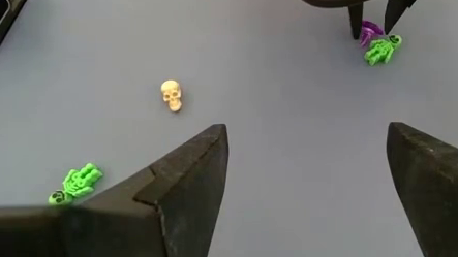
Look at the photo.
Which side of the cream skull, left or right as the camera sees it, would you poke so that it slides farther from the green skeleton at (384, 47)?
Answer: right
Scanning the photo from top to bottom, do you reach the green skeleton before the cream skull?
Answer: yes
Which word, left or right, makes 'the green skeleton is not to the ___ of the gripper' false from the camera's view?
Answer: right
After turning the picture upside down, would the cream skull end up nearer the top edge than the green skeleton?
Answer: yes
